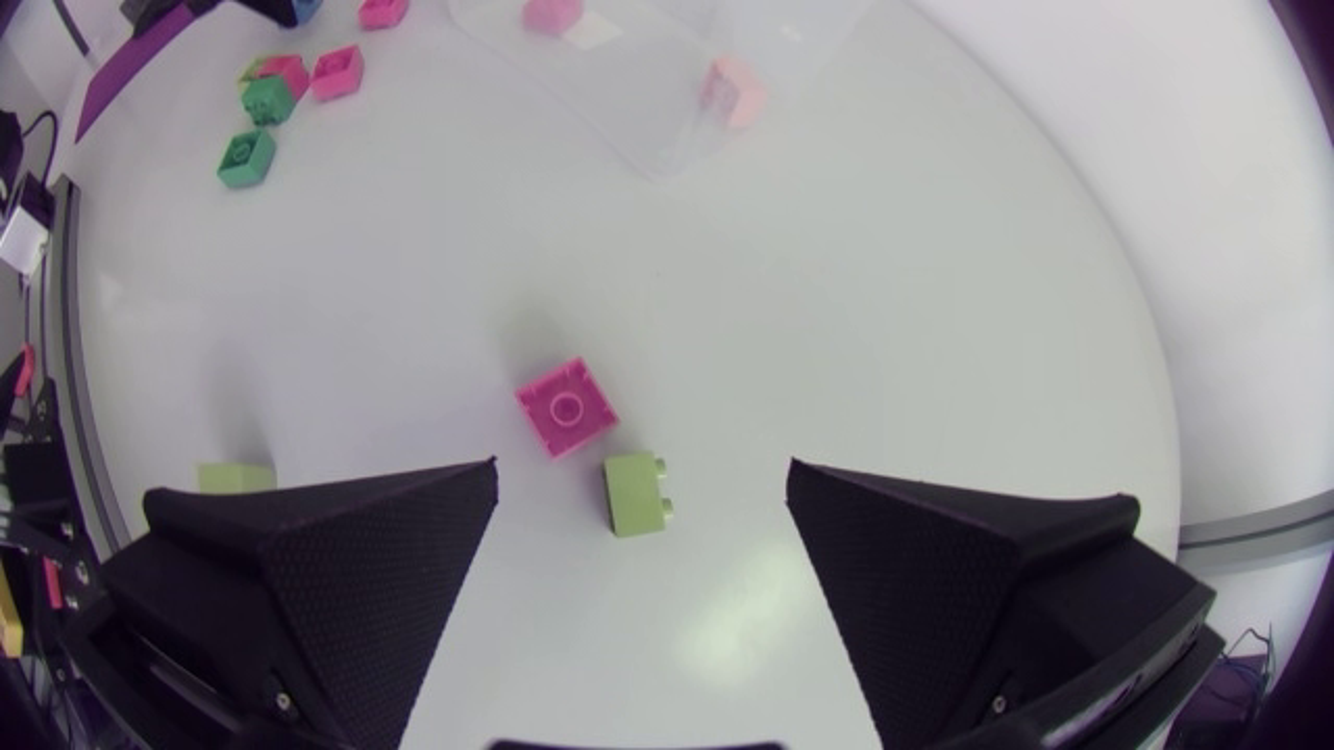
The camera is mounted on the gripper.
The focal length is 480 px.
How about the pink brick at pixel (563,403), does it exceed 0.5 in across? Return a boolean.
True
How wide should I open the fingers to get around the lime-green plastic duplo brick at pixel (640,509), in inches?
Approx. 0.7 in.
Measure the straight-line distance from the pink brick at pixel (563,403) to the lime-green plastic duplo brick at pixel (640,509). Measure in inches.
Approx. 2.1 in.
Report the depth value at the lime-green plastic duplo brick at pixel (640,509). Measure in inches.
Approx. 6.7 in.
